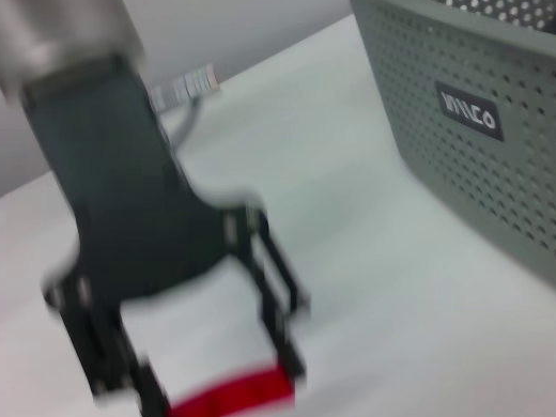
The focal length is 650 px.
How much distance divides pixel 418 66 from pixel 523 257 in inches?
4.79

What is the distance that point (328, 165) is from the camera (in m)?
0.543

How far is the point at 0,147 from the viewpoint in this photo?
2.650 feet

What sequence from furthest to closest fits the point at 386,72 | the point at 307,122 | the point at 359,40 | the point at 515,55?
1. the point at 359,40
2. the point at 307,122
3. the point at 386,72
4. the point at 515,55

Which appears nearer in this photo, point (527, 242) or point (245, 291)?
point (527, 242)

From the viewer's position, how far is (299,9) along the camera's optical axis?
0.827 meters

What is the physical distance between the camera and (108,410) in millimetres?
410

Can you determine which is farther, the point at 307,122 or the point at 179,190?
the point at 307,122

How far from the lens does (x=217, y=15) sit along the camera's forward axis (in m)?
0.805

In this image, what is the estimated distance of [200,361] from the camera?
1.353 ft

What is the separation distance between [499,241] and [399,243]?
2.75 inches

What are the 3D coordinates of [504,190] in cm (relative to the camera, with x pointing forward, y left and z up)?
(34.0, -11.9, 0.9)

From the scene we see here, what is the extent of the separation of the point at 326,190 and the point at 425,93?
0.506 feet

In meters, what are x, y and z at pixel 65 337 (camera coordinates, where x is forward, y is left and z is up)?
(0.490, 0.159, -0.097)

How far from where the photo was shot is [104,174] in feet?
0.893

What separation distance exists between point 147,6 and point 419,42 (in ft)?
1.680

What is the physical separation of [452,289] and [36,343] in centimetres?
31.4

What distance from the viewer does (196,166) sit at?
635 mm

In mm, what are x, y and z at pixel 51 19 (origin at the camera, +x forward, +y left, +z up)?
(261, 90, 75)

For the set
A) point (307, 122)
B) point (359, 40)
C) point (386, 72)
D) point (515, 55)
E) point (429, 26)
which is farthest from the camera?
point (359, 40)

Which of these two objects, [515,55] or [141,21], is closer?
[515,55]

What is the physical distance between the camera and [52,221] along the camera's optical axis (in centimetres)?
65.8

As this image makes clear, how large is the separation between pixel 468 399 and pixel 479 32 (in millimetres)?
174
